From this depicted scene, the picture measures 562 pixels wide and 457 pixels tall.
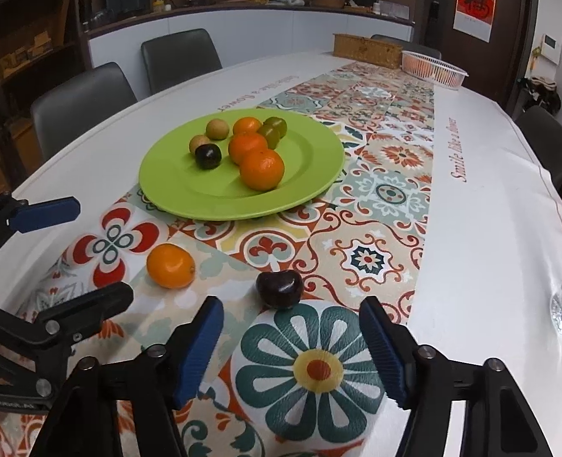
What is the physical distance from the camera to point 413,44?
2.850 ft

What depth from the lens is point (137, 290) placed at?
167 millimetres

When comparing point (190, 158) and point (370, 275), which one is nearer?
point (370, 275)

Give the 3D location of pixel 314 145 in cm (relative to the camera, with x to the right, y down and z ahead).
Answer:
(3.6, -9.3, 27.6)

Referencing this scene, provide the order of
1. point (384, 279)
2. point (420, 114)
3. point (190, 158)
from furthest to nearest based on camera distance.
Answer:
1. point (420, 114)
2. point (190, 158)
3. point (384, 279)

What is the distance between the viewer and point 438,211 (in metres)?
0.22

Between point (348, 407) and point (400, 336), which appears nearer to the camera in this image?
point (400, 336)

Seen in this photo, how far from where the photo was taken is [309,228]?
0.686ft

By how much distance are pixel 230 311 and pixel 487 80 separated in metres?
2.49

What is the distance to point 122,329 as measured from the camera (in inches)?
5.71

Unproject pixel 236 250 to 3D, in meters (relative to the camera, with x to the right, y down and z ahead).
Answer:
(-0.033, 0.017, 0.193)

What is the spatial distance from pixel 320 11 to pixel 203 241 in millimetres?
2040

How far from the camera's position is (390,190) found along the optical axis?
0.24 metres

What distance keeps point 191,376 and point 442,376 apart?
0.08 metres

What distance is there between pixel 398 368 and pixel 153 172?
261 millimetres

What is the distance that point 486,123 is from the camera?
0.45m

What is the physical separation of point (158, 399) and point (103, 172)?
32.6cm

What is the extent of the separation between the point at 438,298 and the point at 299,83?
1.678 ft

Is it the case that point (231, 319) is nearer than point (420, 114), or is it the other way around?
point (231, 319)

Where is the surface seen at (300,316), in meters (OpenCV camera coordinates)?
(0.012, 0.055, 0.156)

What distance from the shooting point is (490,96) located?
143.8 centimetres

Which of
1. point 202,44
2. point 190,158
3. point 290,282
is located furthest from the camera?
point 202,44

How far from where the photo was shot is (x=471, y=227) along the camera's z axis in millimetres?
210
